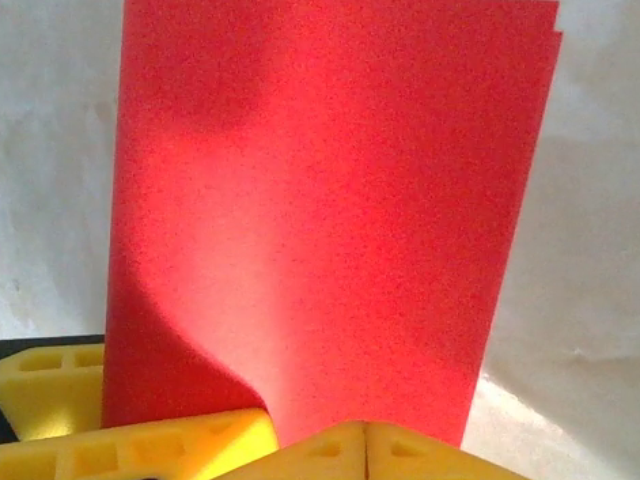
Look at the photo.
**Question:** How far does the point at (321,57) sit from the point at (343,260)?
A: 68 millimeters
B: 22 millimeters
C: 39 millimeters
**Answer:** C

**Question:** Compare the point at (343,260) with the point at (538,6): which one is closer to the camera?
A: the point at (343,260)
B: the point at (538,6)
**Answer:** B

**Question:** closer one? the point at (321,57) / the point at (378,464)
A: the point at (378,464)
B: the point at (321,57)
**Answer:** A

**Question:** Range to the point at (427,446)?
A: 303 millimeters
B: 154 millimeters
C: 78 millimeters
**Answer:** C

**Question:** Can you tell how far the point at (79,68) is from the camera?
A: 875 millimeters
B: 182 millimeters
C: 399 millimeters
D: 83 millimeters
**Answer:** B

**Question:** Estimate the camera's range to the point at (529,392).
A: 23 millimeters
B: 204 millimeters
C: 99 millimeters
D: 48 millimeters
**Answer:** C

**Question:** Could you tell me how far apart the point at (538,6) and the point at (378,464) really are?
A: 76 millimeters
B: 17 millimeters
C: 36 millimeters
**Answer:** A

